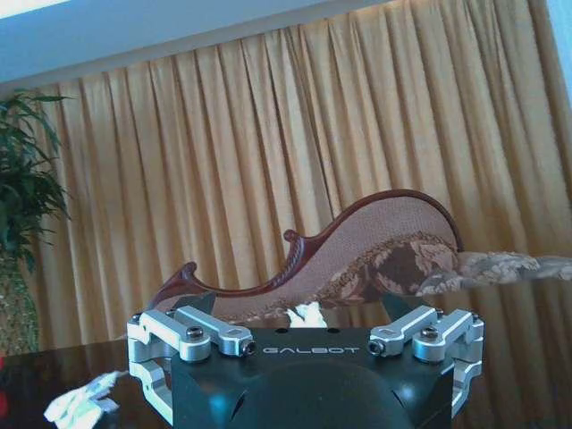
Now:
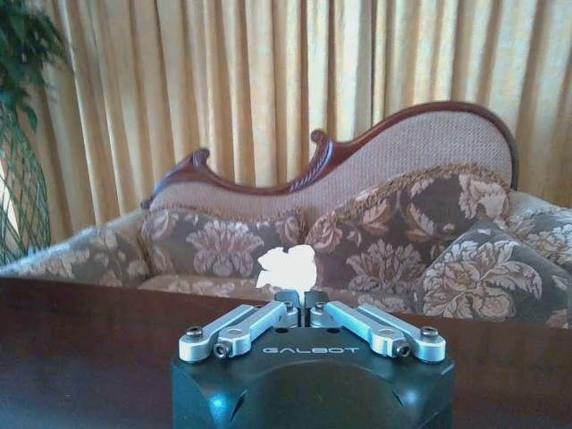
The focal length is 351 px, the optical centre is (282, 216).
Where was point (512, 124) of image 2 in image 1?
[445, 202]
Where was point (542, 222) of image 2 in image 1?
[484, 265]
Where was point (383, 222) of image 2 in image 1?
[359, 293]
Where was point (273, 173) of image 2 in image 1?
[256, 278]
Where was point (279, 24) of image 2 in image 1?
[243, 157]
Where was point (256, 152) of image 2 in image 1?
[238, 263]
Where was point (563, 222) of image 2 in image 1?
[498, 261]
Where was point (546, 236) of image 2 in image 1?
[487, 273]
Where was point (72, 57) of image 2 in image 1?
[67, 206]
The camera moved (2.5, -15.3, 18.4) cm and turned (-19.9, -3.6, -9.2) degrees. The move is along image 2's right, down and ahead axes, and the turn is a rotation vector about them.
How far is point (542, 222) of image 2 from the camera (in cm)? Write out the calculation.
In image 1: (484, 265)
Lens distortion: small
Without the rotation = (484, 265) rotated by (19.9, 3.6, 9.2) degrees = (513, 177)
Parallax in y = 177 - 222 = -45 px
Pixels from centre = 177 - 216 = -39 px
Depth = (focal length × move down - pixels from centre × move ahead) / parallax = (351 × (-15.3) - (-39) × 18.4) / (-45) = (-5370.3 - (-717.6)) / (-45) = -4652.7 / (-45) = 103.4 cm
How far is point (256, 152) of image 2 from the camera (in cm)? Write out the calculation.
In image 1: (238, 263)
Lens distortion: small
Without the rotation = (238, 263) rotated by (19.9, 3.6, 9.2) degrees = (263, 134)
Parallax in y = 134 - 152 = -18 px
Pixels from centre = 134 - 216 = -82 px
Depth = (focal length × move down - pixels from centre × move ahead) / parallax = (351 × (-15.3) - (-82) × 18.4) / (-18) = (-5370.3 - (-1508.8)) / (-18) = -3861.5 / (-18) = 214.5 cm
